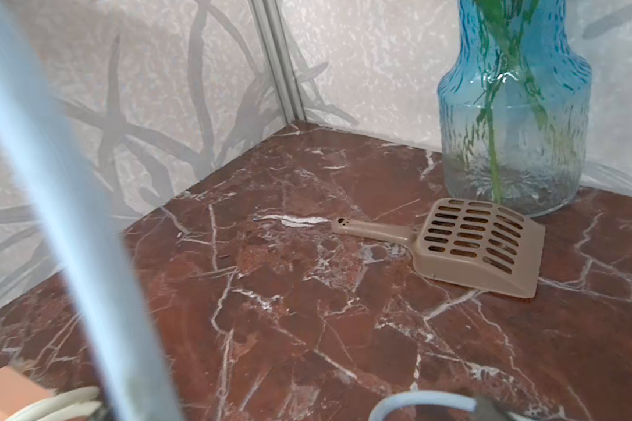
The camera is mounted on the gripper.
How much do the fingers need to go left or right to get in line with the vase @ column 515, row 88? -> right 0.187 m
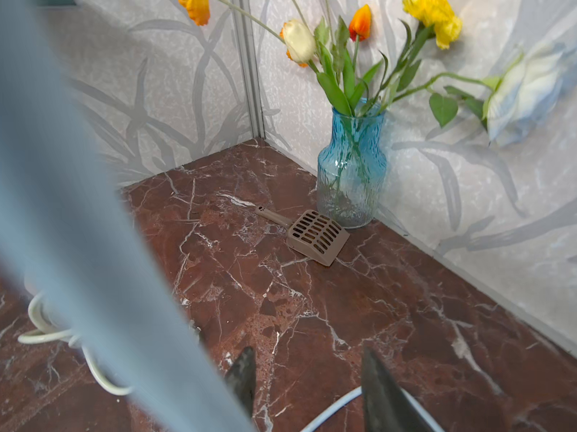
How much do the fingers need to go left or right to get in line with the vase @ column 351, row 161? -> right 0.072 m
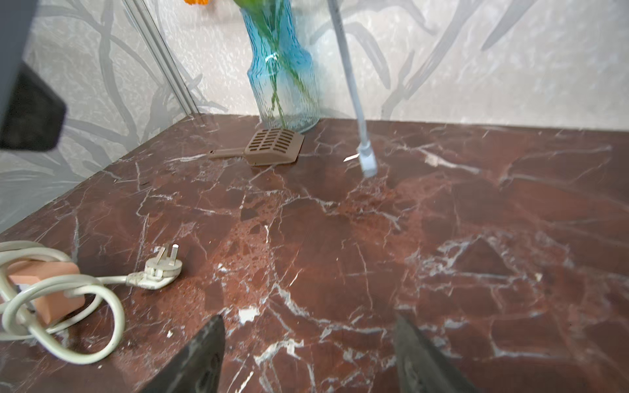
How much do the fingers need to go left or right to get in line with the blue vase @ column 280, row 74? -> left 0.052 m
